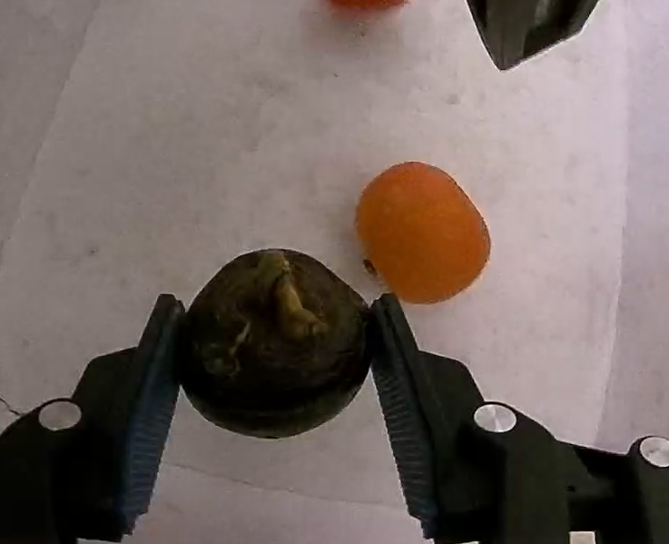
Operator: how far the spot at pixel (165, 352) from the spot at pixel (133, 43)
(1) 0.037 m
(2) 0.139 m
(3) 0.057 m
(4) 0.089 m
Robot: 2
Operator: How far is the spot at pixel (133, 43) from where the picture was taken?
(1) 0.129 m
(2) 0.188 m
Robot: 2
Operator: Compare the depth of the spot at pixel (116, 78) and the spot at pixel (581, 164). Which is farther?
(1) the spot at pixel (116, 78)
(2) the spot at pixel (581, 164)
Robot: 2
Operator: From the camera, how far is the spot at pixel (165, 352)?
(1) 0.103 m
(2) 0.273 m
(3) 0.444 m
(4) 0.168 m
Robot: 1
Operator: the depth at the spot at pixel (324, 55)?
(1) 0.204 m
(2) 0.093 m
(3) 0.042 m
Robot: 1
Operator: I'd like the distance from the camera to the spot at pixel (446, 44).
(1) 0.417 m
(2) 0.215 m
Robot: 2
